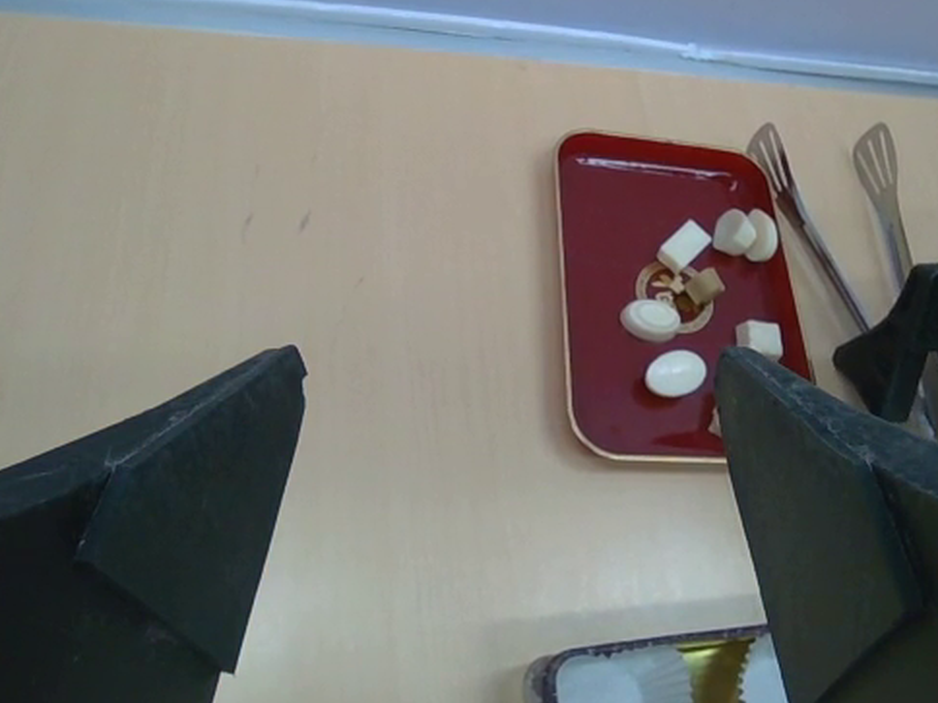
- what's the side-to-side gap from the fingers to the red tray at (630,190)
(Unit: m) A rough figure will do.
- right by 0.07 metres
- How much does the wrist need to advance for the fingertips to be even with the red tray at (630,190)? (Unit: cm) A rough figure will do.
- 31 centimetres
